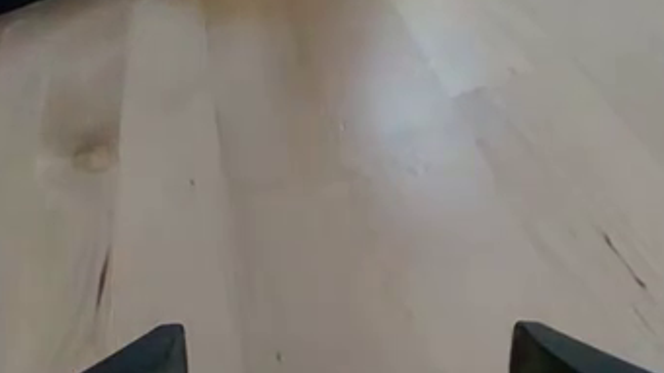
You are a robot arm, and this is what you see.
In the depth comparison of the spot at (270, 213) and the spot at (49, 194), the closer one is the spot at (270, 213).
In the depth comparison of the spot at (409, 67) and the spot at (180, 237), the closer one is the spot at (180, 237).
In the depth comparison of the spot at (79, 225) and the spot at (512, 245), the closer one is the spot at (512, 245).
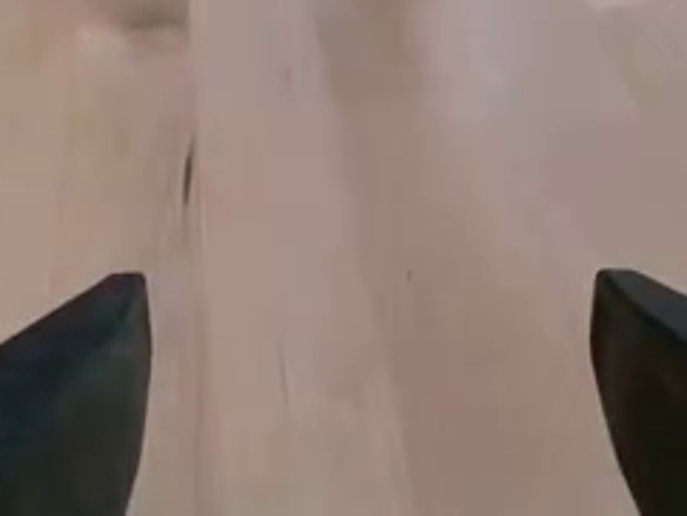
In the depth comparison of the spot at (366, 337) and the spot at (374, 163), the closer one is the spot at (366, 337).
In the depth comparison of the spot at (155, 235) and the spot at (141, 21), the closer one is the spot at (155, 235).
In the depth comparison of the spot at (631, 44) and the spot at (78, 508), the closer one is the spot at (78, 508).
